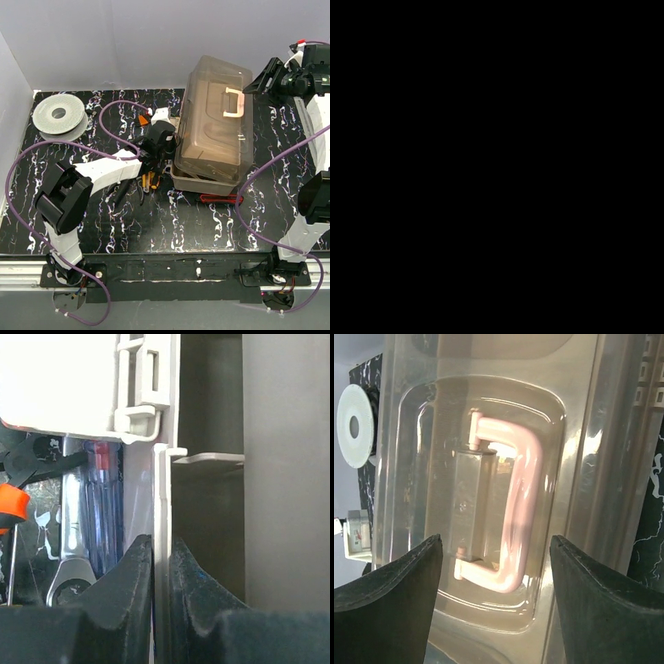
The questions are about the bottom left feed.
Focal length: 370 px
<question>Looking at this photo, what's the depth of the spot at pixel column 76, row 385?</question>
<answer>The image puts the spot at pixel column 76, row 385 at a depth of 12.4 centimetres.</answer>
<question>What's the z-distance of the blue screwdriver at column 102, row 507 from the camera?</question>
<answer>The z-distance from the camera to the blue screwdriver at column 102, row 507 is 21.5 centimetres.</answer>
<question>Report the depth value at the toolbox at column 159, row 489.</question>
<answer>The toolbox at column 159, row 489 lies at roughly 12.3 centimetres from the camera.</answer>
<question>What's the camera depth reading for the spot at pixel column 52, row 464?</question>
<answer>Measured from the camera, the spot at pixel column 52, row 464 is 21.4 centimetres away.</answer>
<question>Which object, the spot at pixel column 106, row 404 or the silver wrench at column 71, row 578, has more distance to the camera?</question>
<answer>In this photo, of the spot at pixel column 106, row 404 and the silver wrench at column 71, row 578, the more distant one is the silver wrench at column 71, row 578.</answer>
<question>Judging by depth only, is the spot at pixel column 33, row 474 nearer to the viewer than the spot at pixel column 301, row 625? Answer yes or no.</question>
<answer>no</answer>
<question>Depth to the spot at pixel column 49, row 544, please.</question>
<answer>Relative to the camera, the spot at pixel column 49, row 544 sits at a depth of 22.0 centimetres.</answer>
